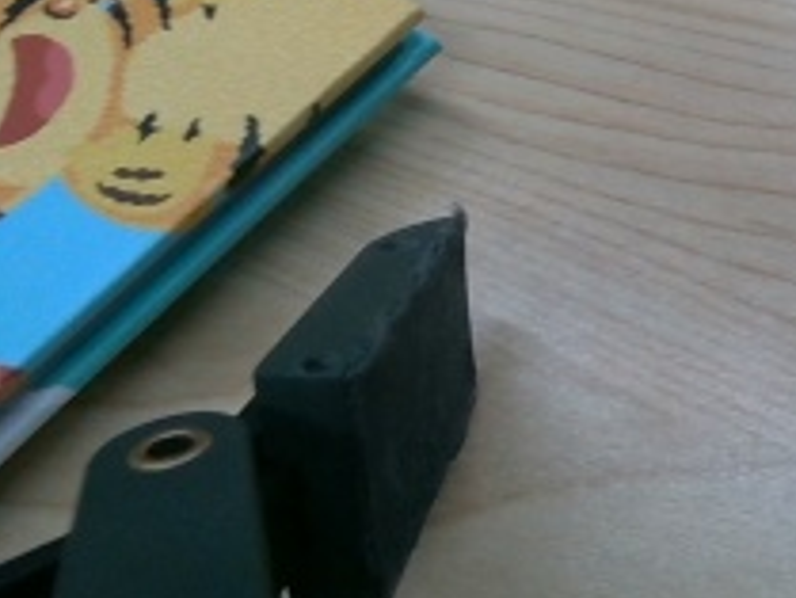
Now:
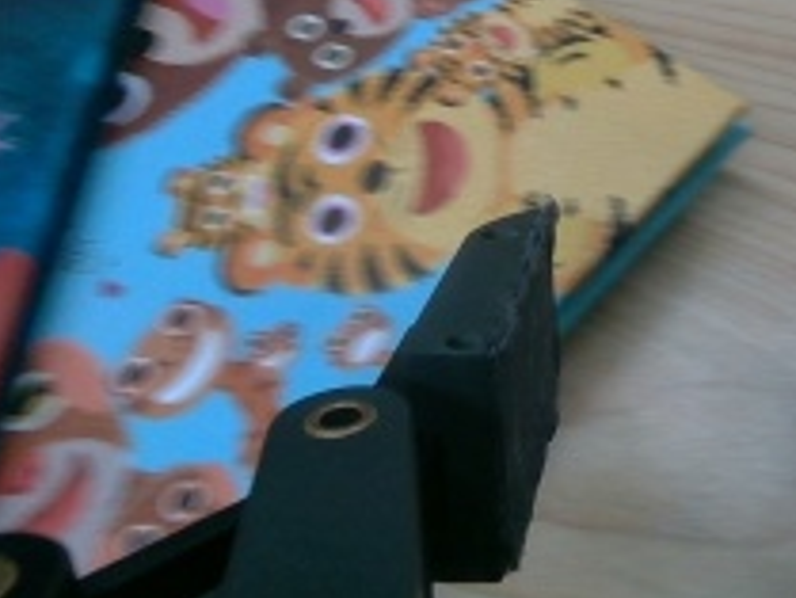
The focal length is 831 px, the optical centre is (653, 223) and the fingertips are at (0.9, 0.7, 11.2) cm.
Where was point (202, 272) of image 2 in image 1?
out of view
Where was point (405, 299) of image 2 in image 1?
out of view
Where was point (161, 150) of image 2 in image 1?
out of view
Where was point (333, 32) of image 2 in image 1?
out of view
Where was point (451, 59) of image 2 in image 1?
out of view
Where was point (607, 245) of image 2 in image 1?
[231, 172]
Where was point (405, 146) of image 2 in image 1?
out of view
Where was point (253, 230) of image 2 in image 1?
out of view
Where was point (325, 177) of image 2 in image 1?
out of view
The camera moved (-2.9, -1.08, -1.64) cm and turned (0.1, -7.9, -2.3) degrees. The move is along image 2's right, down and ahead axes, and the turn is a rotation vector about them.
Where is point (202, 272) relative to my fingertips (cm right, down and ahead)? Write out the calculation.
Same point in image 1: out of view, so can't triangulate
Estimated depth ≈ 12.6 cm
Right of the camera = (x − centre x) × depth ÷ focal length = (202 − 653) × 12.6 ÷ 831 = -6.8 cm
Down from the camera = (y − centre y) × depth ÷ focal length = (272 − 223) × 12.6 ÷ 831 = 0.7 cm
Offset = (right, down, depth) − fingertips = (-6.8, 0.7, 12.6) − (0.9, 0.7, 11.2) = (-7.7, 0.0, 1.4) cm
Would closing now pinch that exact spot? no
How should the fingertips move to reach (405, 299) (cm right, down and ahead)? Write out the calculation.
Same point in image 1: out of view, so can't triangulate
Estimated depth ≈ 11.9 cm
Right of the camera = (x − centre x) × depth ÷ focal length = (405 − 653) × 11.9 ÷ 831 = -3.6 cm
Down from the camera = (y − centre y) × depth ÷ focal length = (299 − 223) × 11.9 ÷ 831 = 1.1 cm
Offset = (right, down, depth) − fingertips = (-3.6, 1.1, 11.9) − (0.9, 0.7, 11.2) = (-4.5, 0.4, 0.7) cm
Would closing now pinch that exact spot? maybe
